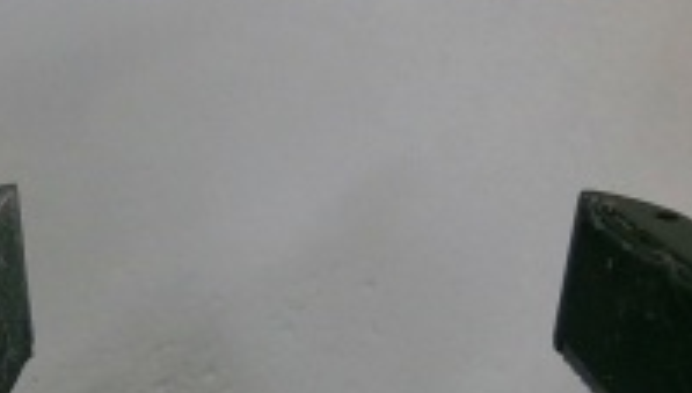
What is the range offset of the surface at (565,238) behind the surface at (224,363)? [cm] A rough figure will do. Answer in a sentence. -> The range offset of the surface at (565,238) beyond the surface at (224,363) is 3 cm.
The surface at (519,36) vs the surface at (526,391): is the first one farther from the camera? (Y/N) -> Y.
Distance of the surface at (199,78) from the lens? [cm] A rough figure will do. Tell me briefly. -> The surface at (199,78) is at a depth of 17 cm.
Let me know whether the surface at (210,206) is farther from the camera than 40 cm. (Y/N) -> N.
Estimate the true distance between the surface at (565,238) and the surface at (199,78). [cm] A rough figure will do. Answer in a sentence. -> The direct distance between the surface at (565,238) and the surface at (199,78) works out to 9 cm.
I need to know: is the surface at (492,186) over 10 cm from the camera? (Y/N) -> Y.
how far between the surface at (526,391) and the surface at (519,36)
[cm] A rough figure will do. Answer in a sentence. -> Between the surface at (526,391) and the surface at (519,36), the distance is 9 cm.
